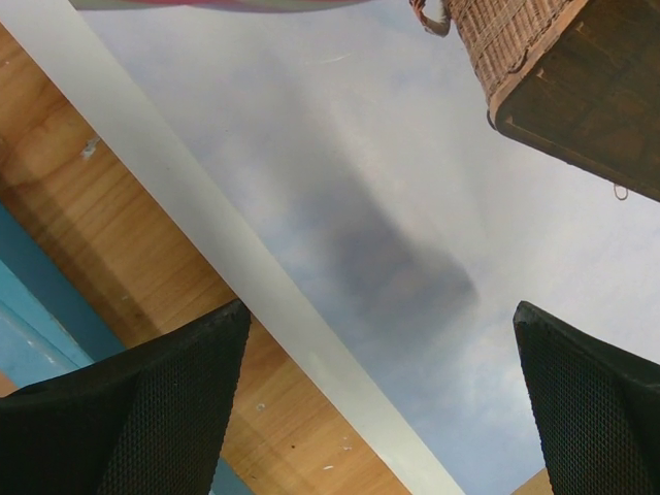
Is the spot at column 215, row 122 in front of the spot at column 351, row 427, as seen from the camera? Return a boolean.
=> true
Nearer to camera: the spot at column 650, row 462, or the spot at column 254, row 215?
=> the spot at column 650, row 462
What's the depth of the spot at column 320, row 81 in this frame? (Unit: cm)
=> around 13.9 cm
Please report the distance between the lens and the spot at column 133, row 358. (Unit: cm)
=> around 9.9 cm
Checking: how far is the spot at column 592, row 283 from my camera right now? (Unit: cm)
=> around 17.3 cm
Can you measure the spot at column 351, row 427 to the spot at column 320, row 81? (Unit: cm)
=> around 12.8 cm
